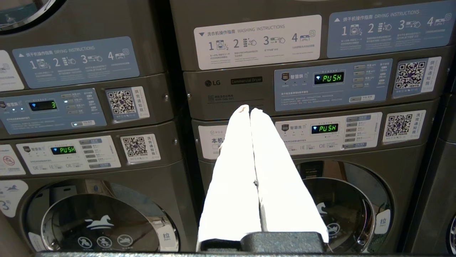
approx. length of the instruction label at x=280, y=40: 11.3 inches
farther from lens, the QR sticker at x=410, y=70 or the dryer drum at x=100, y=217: the dryer drum
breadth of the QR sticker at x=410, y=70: 2.6 inches
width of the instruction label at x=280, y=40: 3.7 inches
